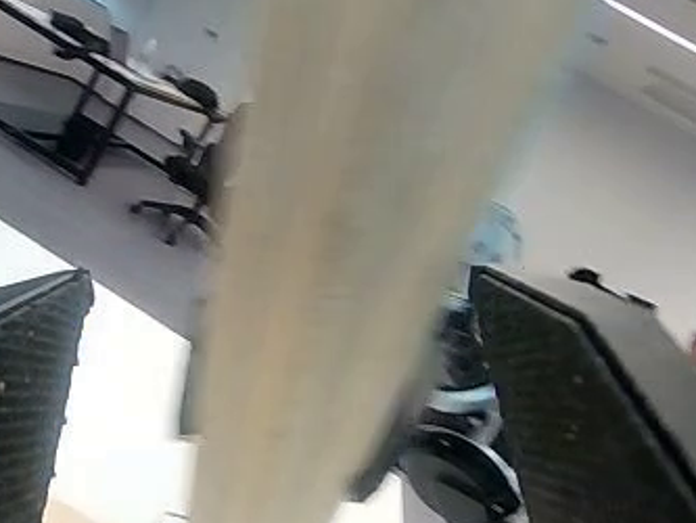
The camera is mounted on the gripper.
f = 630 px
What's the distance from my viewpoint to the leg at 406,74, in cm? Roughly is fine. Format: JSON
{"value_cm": 8}
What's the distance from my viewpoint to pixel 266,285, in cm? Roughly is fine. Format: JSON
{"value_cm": 10}
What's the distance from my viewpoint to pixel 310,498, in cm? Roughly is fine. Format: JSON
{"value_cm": 14}
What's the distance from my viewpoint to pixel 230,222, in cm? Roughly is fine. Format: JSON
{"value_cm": 10}
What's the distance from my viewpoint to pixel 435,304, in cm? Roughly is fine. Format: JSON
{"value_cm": 10}
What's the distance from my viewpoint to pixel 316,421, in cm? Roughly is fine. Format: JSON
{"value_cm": 12}
